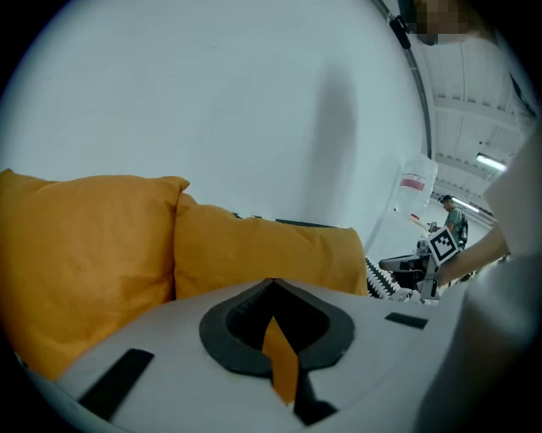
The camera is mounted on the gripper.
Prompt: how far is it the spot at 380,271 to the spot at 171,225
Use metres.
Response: 0.725 metres

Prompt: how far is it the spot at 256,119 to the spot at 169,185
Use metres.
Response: 0.237 metres

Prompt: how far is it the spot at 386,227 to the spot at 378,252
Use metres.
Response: 0.186 metres

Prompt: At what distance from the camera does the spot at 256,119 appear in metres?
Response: 0.248 metres

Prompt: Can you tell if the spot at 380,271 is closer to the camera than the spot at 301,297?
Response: No

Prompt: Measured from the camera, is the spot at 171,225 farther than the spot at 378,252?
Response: No

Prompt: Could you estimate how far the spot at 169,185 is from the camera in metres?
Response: 0.132 metres

